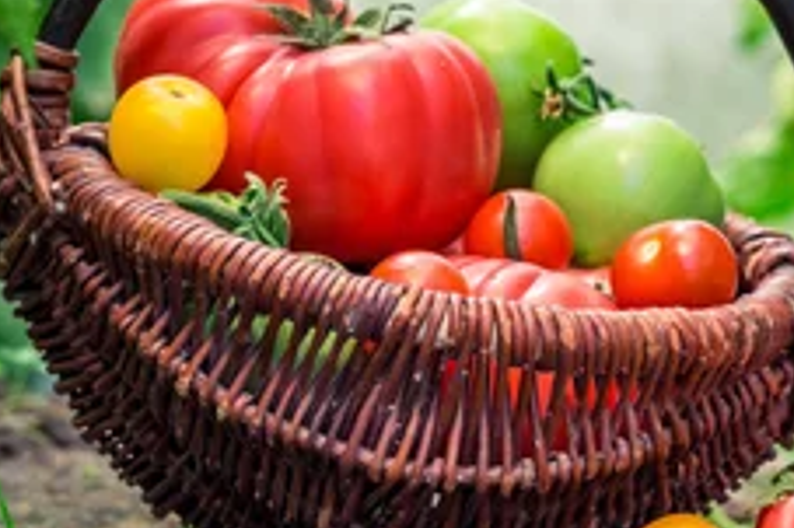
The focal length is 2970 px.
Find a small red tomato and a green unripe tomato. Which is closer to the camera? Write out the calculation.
Small red tomato: pixel (673, 267), depth: about 101.6 cm
Green unripe tomato: pixel (512, 71), depth: about 113.3 cm
Comparison: 101.6 < 113.3
Closer: small red tomato
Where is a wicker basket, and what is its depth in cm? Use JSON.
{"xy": [428, 368], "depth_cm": 96.1}
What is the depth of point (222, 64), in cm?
107.3
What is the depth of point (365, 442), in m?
0.96
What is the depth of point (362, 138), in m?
1.03
